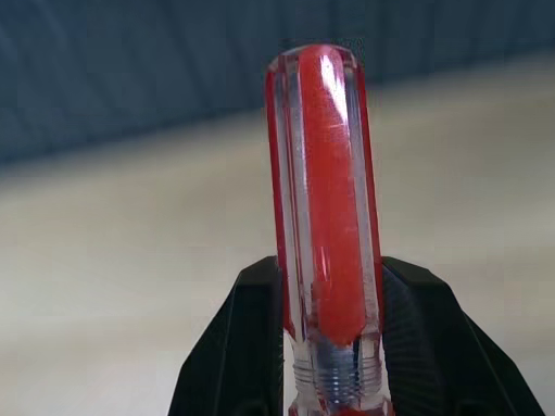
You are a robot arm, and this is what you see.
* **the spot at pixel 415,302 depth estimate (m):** 0.073
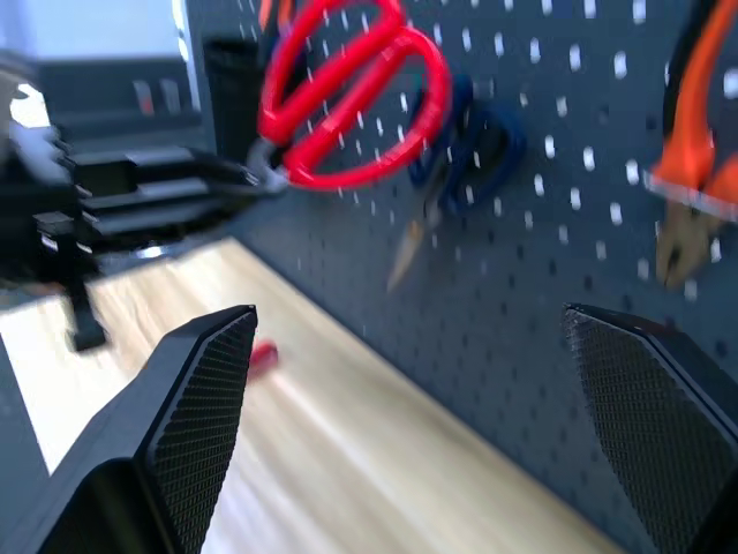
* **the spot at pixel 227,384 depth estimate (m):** 0.085
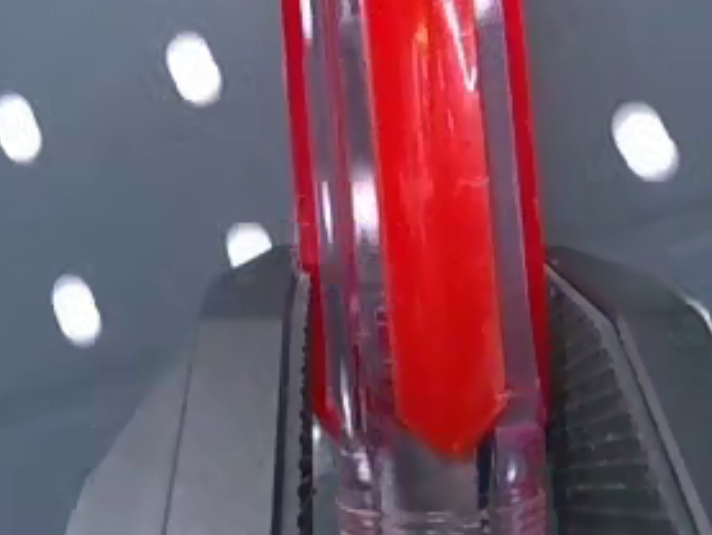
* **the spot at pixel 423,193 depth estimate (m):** 0.081
